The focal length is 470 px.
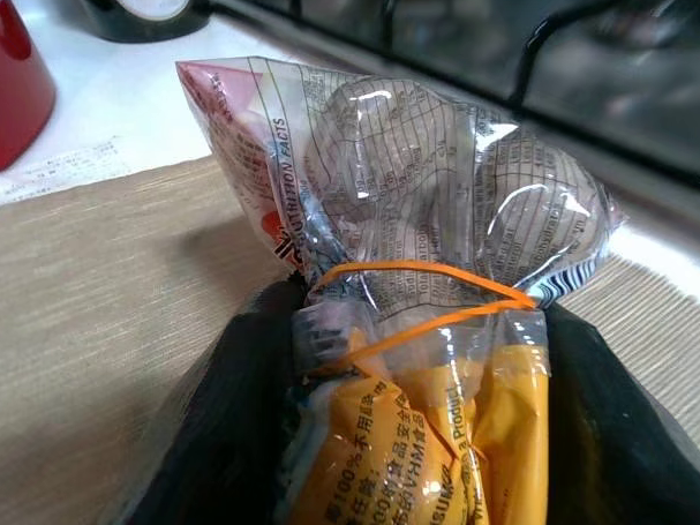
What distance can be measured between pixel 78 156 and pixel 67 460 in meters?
0.148

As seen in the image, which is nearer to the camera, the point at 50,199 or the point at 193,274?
the point at 193,274

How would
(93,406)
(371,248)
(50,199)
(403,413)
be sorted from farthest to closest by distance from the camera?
(50,199) → (93,406) → (371,248) → (403,413)

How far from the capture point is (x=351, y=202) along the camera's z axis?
90 millimetres

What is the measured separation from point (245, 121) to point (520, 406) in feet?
0.223

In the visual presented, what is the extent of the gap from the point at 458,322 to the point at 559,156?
0.043 m

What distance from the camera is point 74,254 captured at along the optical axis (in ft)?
0.526

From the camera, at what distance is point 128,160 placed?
20.6 cm

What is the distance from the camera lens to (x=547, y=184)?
8.5 cm

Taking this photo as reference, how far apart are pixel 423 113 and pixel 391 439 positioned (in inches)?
2.58

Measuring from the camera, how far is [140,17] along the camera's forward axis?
0.287 m

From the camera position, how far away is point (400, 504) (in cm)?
5.7

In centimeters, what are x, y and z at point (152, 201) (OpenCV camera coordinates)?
(-7.6, -2.4, 18.2)

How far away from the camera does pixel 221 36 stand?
1.009ft

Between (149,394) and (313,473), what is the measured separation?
0.076 metres

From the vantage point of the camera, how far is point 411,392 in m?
0.066

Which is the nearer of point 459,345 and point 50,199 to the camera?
point 459,345

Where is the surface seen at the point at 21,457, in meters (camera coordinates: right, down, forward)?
(-0.077, 0.045, 0.111)

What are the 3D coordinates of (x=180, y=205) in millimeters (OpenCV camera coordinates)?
(-64, -21, 179)

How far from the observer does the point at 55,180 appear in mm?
197

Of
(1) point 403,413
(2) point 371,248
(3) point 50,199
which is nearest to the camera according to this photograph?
(1) point 403,413

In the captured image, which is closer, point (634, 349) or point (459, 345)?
point (459, 345)

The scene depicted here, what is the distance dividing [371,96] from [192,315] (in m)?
0.082
